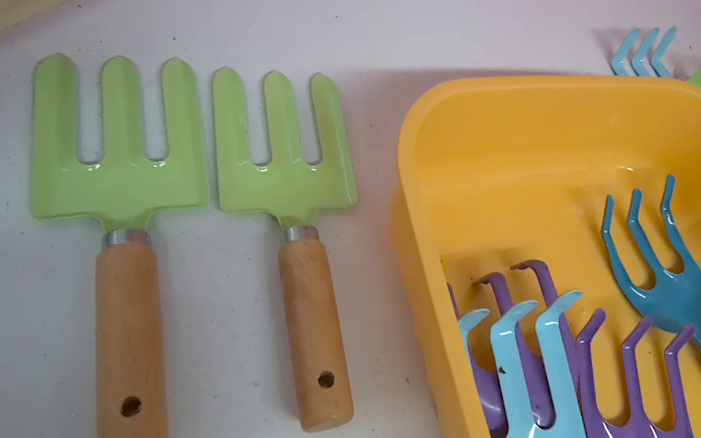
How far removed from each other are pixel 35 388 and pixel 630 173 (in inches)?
13.85

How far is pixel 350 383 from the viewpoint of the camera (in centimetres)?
23.2

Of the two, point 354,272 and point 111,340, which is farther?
point 354,272

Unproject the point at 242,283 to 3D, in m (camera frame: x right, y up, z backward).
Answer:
(-0.049, -0.029, -0.242)

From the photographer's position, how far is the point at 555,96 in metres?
0.255

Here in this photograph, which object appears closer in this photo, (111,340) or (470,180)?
(111,340)

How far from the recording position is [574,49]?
382 millimetres

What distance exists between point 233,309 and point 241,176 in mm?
64

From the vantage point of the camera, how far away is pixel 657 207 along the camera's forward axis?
31.6cm

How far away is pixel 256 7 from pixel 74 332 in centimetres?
20.0

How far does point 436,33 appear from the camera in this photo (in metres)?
0.349

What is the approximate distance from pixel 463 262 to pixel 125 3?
0.756 ft

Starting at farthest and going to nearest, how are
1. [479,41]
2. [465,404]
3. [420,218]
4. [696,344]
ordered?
[479,41], [696,344], [420,218], [465,404]

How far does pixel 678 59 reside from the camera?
414mm

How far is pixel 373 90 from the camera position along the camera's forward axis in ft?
1.022

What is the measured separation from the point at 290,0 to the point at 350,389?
236 mm

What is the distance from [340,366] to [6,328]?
5.11 inches

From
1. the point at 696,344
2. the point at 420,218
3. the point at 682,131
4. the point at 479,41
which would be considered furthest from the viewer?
the point at 479,41

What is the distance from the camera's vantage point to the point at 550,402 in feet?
0.728

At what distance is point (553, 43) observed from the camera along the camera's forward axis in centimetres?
37.8

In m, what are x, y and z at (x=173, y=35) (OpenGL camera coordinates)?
(-0.095, 0.095, -0.296)

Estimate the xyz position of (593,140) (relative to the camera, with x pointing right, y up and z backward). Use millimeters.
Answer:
(162, 49, -301)

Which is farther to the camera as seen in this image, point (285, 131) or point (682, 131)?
point (682, 131)
